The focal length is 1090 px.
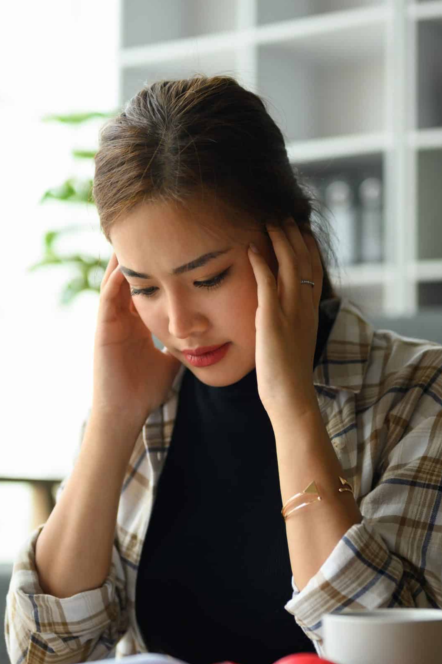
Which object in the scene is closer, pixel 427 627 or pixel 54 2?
pixel 427 627

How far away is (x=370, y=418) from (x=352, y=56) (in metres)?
2.93

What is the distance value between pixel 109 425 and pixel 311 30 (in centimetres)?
269

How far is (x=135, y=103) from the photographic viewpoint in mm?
1256

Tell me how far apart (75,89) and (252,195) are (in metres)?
3.62

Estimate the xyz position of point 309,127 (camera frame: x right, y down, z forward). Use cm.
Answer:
(32, -73, 398)

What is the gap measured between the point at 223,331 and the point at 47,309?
3.33 meters

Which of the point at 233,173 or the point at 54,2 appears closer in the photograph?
the point at 233,173

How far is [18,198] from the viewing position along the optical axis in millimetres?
4405

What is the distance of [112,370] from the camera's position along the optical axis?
128cm

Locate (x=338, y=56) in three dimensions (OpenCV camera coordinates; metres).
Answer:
(0.41, -0.96, 3.89)

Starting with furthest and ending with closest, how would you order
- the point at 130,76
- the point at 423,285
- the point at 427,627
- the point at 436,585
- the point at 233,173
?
the point at 130,76 > the point at 423,285 > the point at 233,173 > the point at 436,585 > the point at 427,627

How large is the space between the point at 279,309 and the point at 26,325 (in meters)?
3.38

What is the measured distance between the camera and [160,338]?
1216 millimetres

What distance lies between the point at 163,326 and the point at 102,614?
0.31 metres

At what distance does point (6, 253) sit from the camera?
14.3 ft

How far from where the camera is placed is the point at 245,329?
118cm

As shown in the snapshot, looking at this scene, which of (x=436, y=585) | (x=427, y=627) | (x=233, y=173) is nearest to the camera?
(x=427, y=627)

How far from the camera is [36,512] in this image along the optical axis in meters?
2.42

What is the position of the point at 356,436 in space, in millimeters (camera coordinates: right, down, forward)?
(147, 113, 1173)

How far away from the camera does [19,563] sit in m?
1.17

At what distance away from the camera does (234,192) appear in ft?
3.81

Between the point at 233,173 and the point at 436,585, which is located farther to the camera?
the point at 233,173
